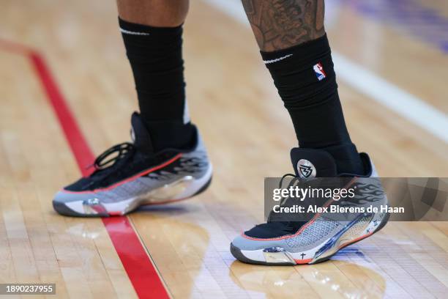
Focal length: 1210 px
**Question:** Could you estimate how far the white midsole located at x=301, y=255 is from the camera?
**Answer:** approx. 213.0 centimetres

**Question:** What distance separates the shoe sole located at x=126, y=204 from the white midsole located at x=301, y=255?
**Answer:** approx. 43.0 centimetres

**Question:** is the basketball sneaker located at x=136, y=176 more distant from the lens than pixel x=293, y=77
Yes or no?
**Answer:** yes

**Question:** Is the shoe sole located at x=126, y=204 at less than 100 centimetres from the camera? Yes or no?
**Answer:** no

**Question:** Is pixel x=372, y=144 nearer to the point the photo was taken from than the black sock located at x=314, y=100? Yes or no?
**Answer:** no

